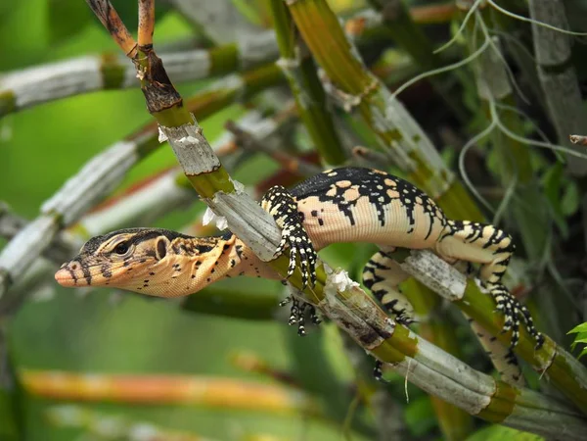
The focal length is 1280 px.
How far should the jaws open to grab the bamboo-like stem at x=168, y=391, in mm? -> 12 mm, roughly.
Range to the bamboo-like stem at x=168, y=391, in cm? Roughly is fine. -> About 55 cm from the camera.
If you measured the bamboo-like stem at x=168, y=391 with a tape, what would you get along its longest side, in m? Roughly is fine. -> It comes to about 0.13 m.
